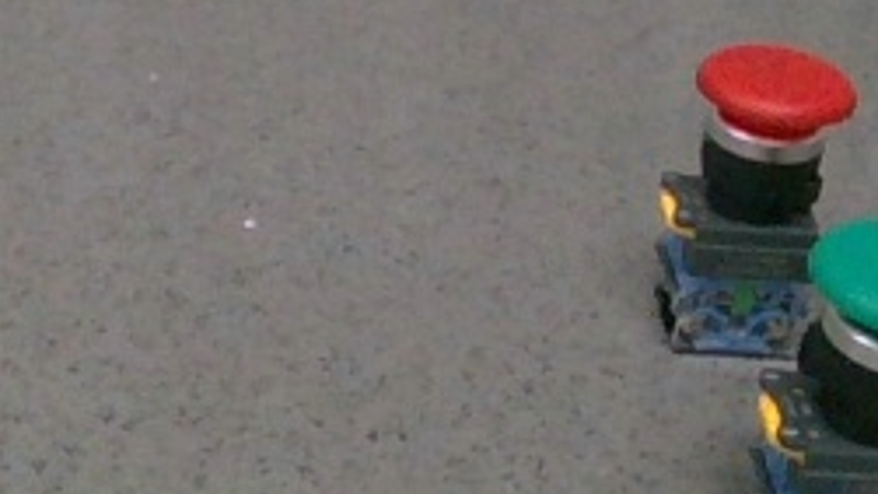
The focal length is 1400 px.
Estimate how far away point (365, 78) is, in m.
0.518
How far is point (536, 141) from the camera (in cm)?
47.9
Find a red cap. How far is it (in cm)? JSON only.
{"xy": [771, 89], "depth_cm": 34.0}
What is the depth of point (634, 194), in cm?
44.9
